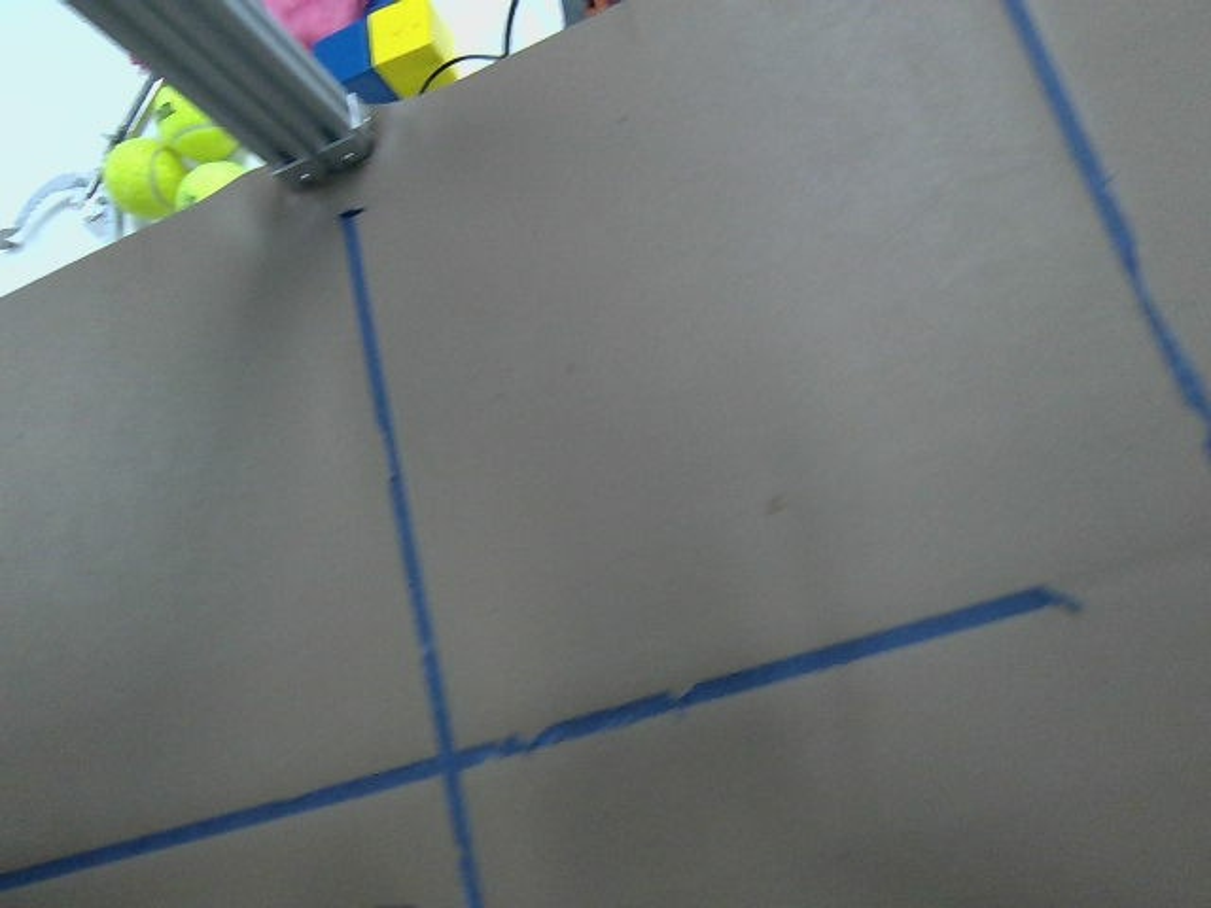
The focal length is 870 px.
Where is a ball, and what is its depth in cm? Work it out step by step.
Pixel: (144, 171)
Opposite edges: (129, 213), (155, 140)
Apparent size = √((155 - 129)² + (213 - 140)²) = 77 px
Real size ≈ 6.5 cm
Distance = focal length × real size / apparent size = 870 × 6.5 / 77 = 73.4 cm
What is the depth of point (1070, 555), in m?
0.40
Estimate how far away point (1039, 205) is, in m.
0.44
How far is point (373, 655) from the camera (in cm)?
49.1
